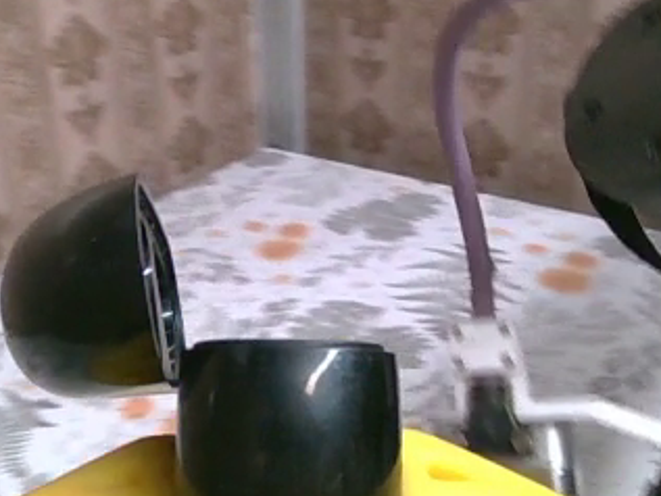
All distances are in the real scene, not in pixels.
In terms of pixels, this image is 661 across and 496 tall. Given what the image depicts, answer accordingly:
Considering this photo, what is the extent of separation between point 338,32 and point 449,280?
0.386 metres

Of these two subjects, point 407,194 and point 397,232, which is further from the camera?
point 407,194

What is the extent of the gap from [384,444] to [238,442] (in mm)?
12

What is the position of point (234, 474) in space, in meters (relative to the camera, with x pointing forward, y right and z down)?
(0.066, -0.008, 0.018)

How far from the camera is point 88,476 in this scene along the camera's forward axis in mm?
79

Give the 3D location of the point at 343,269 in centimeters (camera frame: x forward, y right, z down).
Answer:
(68.5, 0.9, 1.7)

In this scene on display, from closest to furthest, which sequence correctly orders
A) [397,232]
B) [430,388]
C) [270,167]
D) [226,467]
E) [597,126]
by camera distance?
1. [226,467]
2. [597,126]
3. [430,388]
4. [397,232]
5. [270,167]

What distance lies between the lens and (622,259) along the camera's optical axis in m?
0.700

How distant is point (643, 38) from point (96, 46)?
0.641 metres

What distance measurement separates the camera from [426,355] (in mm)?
575

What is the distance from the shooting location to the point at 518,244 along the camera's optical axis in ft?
2.392

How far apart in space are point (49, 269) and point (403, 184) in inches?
31.06

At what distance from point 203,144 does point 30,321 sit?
34.18 inches

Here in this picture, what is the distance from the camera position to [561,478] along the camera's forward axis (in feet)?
0.791

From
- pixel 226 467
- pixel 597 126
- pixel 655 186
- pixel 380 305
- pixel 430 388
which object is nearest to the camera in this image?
pixel 226 467

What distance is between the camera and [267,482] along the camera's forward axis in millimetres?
65

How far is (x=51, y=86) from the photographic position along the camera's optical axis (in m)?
0.721

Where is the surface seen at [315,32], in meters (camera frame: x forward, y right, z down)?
(0.945, -0.018, -0.255)

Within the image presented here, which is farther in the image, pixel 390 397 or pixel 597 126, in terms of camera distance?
pixel 597 126

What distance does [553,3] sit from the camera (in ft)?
2.566

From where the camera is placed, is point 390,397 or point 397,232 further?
point 397,232

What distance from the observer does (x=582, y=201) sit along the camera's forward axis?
2.776ft

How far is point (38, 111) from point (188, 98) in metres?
0.203
